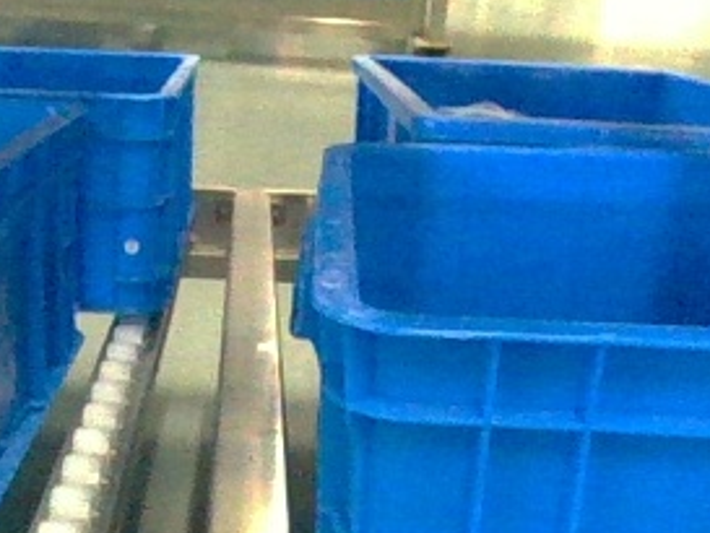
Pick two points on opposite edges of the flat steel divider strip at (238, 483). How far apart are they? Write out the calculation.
Real span ≈ 3.8 cm
Edge pixels: (212, 481), (287, 487)
Apparent span = √((287 − 212)² + (487 − 481)²) = 75 px
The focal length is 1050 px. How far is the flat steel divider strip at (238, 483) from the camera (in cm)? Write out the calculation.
Depth = focal length × real span / apparent span = 1050 × 3.8 / 75 = 53.2 cm
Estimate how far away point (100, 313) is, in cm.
82.8
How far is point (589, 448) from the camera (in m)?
0.294
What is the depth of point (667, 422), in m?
0.287
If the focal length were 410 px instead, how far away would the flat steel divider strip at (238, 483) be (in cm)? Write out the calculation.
Depth = focal length × real span / apparent span = 410 × 3.8 / 75 = 20.8 cm
